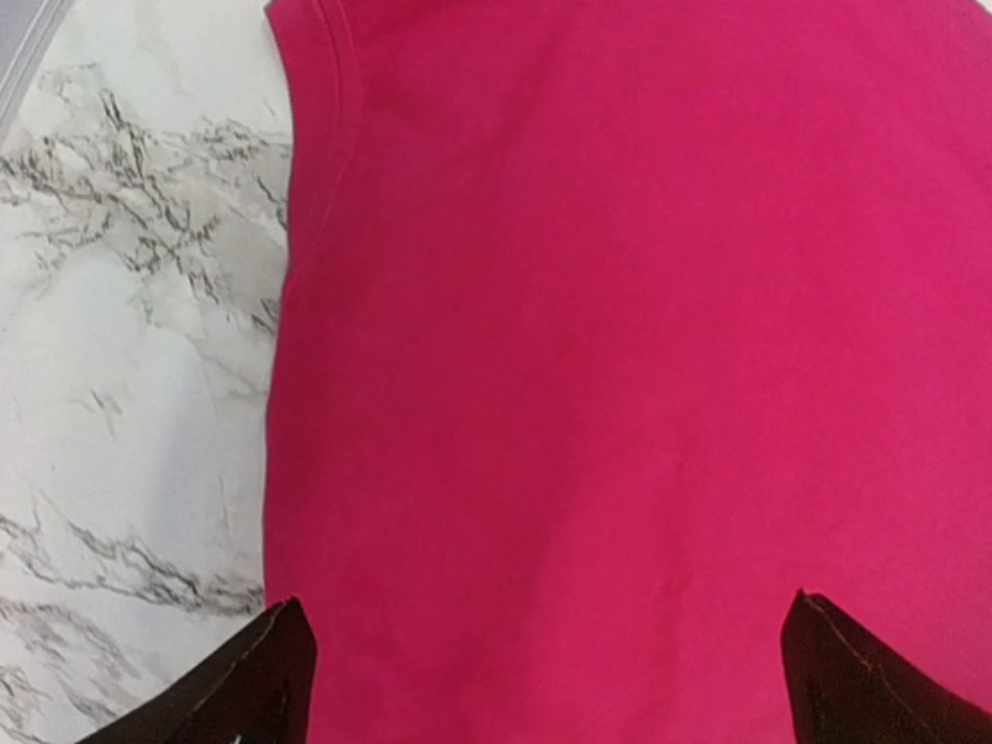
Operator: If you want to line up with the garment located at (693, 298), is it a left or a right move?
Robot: right
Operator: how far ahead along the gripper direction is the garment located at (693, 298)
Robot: 0.133 metres
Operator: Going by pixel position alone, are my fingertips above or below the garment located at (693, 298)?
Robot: below
